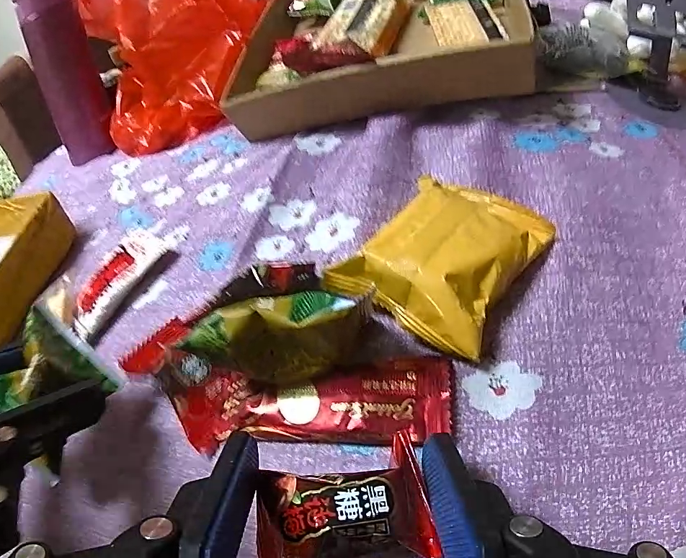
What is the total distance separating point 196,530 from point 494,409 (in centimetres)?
10.2

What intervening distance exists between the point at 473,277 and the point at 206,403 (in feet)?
0.351

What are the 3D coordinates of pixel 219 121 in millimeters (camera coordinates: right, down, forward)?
(-103, -135, 349)

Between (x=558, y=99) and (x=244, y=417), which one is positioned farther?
(x=558, y=99)

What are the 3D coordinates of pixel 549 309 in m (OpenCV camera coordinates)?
(0.079, 0.010, 0.156)

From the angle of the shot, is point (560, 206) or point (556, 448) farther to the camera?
point (560, 206)

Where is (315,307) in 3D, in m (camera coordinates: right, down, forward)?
(-0.008, 0.009, 0.137)

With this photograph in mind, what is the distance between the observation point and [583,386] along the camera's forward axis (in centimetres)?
13.3

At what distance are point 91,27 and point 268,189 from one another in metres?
0.305

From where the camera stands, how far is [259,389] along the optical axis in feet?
0.499

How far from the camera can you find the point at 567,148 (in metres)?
0.217

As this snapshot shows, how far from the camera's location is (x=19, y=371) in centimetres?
14.3

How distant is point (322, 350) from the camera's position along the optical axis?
0.141 m

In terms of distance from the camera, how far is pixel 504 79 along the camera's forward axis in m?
0.226

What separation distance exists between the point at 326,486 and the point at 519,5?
29.0 cm

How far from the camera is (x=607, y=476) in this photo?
0.109 meters

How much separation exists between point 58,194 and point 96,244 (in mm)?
147

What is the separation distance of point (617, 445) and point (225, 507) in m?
0.118

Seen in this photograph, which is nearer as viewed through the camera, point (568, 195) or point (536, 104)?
point (568, 195)

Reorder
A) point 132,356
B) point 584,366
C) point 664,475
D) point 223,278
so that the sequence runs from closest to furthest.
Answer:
point 664,475
point 584,366
point 132,356
point 223,278

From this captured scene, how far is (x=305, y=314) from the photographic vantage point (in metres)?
0.136

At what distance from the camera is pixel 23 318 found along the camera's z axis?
242 mm

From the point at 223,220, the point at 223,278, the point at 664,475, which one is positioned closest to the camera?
the point at 664,475
